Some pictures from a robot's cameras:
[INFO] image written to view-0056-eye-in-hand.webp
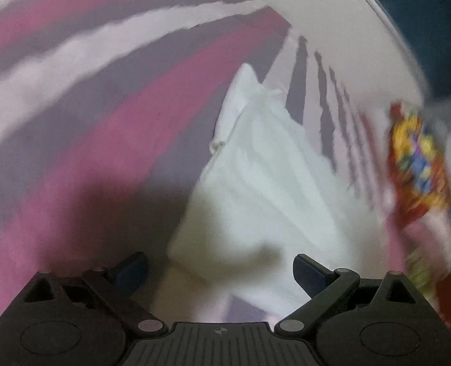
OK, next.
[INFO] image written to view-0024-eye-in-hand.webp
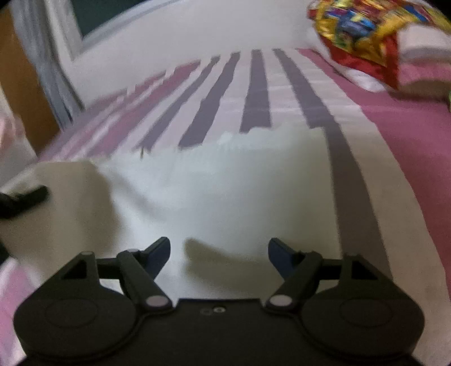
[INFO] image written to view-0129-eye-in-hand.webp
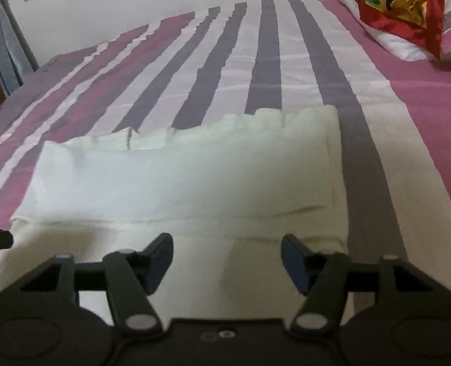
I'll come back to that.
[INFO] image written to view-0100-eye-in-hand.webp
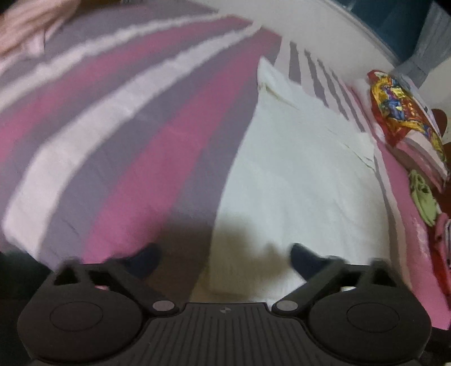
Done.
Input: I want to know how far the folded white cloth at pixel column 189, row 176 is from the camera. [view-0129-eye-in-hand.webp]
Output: 0.304 meters, roughly.
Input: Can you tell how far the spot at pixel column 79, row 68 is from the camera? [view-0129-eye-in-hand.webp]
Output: Its depth is about 0.840 meters.
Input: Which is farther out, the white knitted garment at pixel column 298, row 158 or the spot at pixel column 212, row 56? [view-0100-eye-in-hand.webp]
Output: That's the spot at pixel column 212, row 56.
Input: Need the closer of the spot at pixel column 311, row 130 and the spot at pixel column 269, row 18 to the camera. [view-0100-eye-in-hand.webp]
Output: The spot at pixel column 311, row 130, I think.
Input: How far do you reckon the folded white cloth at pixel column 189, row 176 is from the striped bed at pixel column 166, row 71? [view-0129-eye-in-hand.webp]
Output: Close to 0.364 meters.
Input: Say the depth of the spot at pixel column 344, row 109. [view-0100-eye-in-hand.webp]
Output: 0.636 meters or so.
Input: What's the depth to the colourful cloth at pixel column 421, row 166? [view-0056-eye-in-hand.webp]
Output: 0.603 meters from the camera.
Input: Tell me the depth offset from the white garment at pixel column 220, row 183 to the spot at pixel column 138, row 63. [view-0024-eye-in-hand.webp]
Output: The spot at pixel column 138, row 63 is 0.767 meters farther back.
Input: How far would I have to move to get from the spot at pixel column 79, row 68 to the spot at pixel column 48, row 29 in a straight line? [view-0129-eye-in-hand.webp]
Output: approx 0.613 meters
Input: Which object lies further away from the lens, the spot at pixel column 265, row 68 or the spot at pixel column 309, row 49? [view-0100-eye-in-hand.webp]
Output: The spot at pixel column 309, row 49, it's more distant.
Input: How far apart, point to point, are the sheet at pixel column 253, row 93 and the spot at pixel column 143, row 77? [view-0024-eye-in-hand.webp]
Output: Roughly 0.957 meters in a straight line.
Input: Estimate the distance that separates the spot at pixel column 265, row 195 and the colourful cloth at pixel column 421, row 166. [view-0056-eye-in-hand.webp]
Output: Roughly 0.713 meters in a straight line.
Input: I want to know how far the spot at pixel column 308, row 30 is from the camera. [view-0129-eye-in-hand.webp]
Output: About 0.611 meters.
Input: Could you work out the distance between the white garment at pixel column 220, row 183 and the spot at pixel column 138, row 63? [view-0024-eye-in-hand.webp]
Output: roughly 1.178 meters
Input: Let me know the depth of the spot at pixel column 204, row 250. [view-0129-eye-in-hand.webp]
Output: The depth is 0.236 meters.
